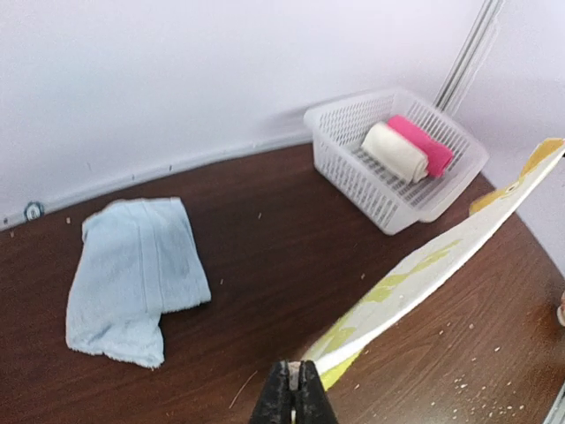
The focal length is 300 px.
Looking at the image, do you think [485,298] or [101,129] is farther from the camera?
[485,298]

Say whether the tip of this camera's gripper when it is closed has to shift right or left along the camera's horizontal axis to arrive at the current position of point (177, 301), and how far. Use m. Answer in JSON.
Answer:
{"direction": "left", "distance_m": 0.134}

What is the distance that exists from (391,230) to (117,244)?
400 mm

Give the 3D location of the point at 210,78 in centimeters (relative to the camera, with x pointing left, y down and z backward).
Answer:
(12.1, -21.7, -40.6)

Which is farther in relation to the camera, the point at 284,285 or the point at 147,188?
the point at 147,188

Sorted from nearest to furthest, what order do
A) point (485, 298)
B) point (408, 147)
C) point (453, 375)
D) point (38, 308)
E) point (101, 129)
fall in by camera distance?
1. point (38, 308)
2. point (453, 375)
3. point (101, 129)
4. point (485, 298)
5. point (408, 147)

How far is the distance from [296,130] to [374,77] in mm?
210

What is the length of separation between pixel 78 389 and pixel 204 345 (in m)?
0.173

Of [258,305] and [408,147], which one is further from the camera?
[408,147]

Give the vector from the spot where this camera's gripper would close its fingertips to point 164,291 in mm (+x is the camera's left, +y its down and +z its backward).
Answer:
(149, 31, -232)

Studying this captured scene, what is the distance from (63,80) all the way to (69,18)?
8.6 centimetres

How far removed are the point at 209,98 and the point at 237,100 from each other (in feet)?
0.170

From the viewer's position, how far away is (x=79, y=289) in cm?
28.9

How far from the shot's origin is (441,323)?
39.2cm

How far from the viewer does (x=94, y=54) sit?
28.1 centimetres

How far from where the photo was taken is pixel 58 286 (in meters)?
0.317

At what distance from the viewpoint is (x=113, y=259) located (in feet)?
1.049

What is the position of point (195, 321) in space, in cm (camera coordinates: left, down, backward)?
(11.6, 12.4, -33.8)

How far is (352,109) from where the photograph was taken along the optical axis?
20.97 inches

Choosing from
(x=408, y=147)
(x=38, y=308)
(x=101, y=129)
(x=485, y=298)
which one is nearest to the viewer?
(x=38, y=308)

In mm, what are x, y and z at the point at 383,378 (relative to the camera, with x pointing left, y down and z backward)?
(-121, 202, -333)

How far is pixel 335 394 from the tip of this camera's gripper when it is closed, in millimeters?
275

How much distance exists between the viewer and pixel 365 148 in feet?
1.937

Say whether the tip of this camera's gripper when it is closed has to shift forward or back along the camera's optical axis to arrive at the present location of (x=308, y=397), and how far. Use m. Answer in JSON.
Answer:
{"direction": "back", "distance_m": 0.024}

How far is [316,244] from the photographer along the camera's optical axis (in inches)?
17.33

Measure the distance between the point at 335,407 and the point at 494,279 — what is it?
15.11 inches

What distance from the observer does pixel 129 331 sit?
28.7 centimetres
